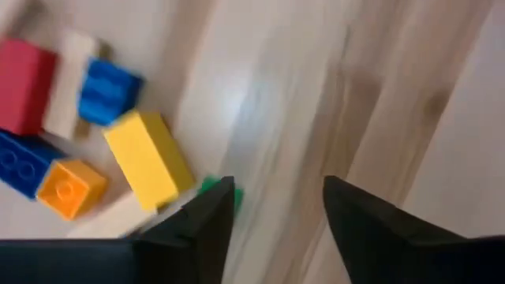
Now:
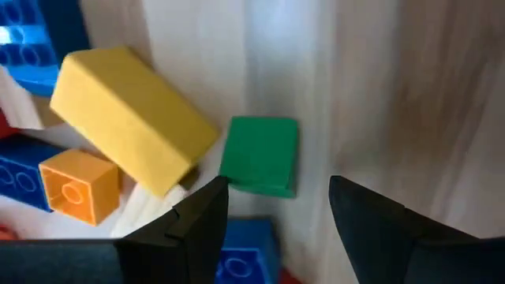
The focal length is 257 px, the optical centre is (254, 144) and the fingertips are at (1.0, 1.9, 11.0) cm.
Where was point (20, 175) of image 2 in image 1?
[25, 164]
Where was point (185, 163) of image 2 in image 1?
[175, 191]
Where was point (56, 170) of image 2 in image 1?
[67, 169]
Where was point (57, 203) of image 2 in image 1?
[45, 194]
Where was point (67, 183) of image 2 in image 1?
[67, 181]
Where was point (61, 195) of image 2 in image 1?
[53, 189]
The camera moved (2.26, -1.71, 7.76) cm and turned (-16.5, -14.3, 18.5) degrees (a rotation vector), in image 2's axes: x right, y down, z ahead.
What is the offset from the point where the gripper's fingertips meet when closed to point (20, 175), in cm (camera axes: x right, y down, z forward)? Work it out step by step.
Match in image 1: (25, 164)
Lens distortion: small
Corrected for the turn = (25, 164) rotated by (16.5, 14.3, -18.5) degrees = (126, 144)
Parallax in x = 126 - 20 = 106 px
Pixels from centre = 126 - 254 = -128 px
Depth = (focal length * move right - pixels from centre * move ahead) / parallax = (257 * 2.26 - (-128) * 7.76) / 106 = (580.82 - (-993.28)) / 106 = 1574.1 / 106 = 14.8 cm
Right of the camera: about -13.7 cm
Down from the camera: about 1.8 cm
Offset = (right, down, depth) - fingertips = (-13.7, 1.8, 14.8) - (1.0, 1.9, 11.0) = (-14.7, -0.1, 3.8) cm
Between the fingers? no
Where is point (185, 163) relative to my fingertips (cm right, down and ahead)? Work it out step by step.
Match in image 1: (175, 191)
Lens distortion: small
Corrected for the turn = (175, 191) rotated by (16.5, 14.3, -18.5) degrees = (248, 128)
Parallax in x = 248 - 185 = 63 px
Pixels from centre = 248 - 254 = -6 px
Depth = (focal length * move right - pixels from centre * move ahead) / parallax = (257 * 2.26 - (-6) * 7.76) / 63 = (580.82 - (-46.56)) / 63 = 627.38 / 63 = 10.0 cm
Right of the camera = (x - centre x) * depth / focal length = (185 - 254) * 10.0 / 257 = -2.7 cm
Down from the camera = (y - centre y) * depth / focal length = (163 - 144) * 10.0 / 257 = 0.7 cm
Offset = (right, down, depth) - fingertips = (-2.7, 0.7, 10.0) - (1.0, 1.9, 11.0) = (-3.7, -1.2, -1.0) cm
Between the fingers? maybe
